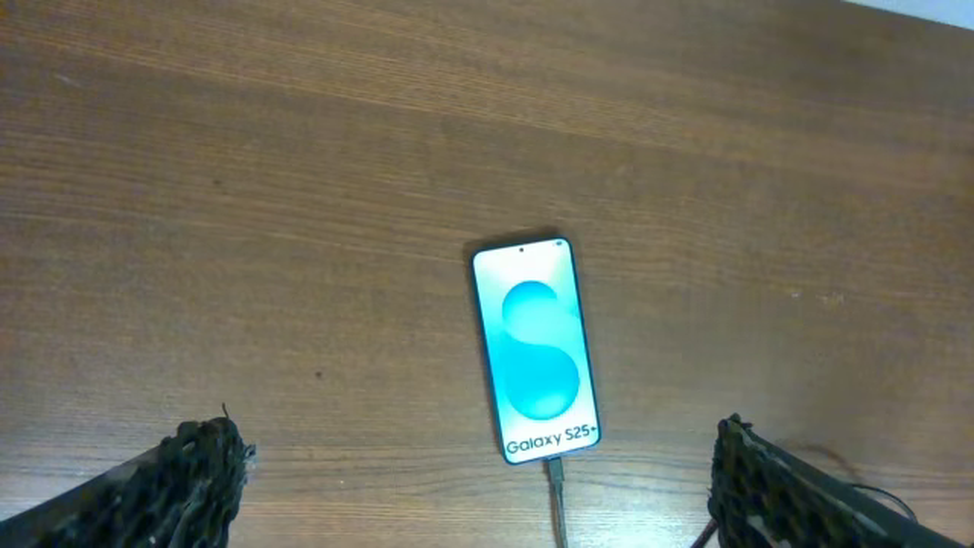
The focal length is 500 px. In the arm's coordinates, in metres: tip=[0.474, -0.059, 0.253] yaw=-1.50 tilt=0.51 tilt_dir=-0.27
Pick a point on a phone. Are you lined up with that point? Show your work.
Phone: pixel (525, 280)
Going straight down, the gripper lands at: (420, 331)
Gap right in the image ≈ 0.075 m
Gap up in the image ≈ 0.037 m
Image right, in the arm's axes = (cos(yaw), sin(yaw)) = (cos(-1.50), sin(-1.50)) = (0.071, -0.997)
Image up, in the arm's axes = (-sin(yaw), cos(yaw)) = (0.997, 0.071)
Move = gap right · image right + gap up · image up = 0.075 · (0.071, -0.997) + 0.037 · (0.997, 0.071) = (0.042, -0.072) m
Target = tip + move = (0.474, -0.059) + (0.042, -0.072) = (0.516, -0.131) m
Distance to move = √(0.042² + (-0.072)²) = 0.083 m
Lined up (within 0.02 m)? 0.083 ≥ 0.02, so no
